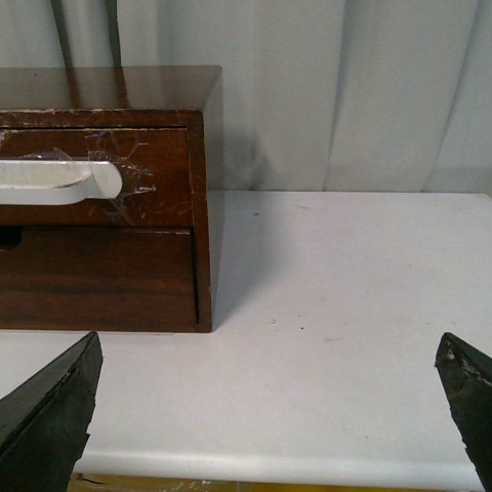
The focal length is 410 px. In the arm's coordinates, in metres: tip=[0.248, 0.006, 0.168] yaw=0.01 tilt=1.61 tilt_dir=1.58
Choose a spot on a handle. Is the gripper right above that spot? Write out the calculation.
Handle: at (13, 179)
Going straight down, the gripper lands: below the image
Gap right in the image ≈ -0.168 m
Gap up in the image ≈ 0.214 m
Image right, in the arm's axes = (cos(yaw), sin(yaw)) = (cos(0.01), sin(0.01)) = (1.000, 0.010)
Image up, in the arm's axes = (-sin(yaw), cos(yaw)) = (-0.010, 1.000)
Move = gap right × image right + gap up × image up = -0.168 × (1.000, 0.010) + 0.214 × (-0.010, 1.000) = (-0.170, 0.212) m
Target = tip + move = (0.248, 0.006) + (-0.170, 0.212) = (0.078, 0.218) m
Distance to move = √((-0.170)² + 0.212²) = 0.272 m
Lined up (within 0.02 m)? 0.272 ≥ 0.02, so no
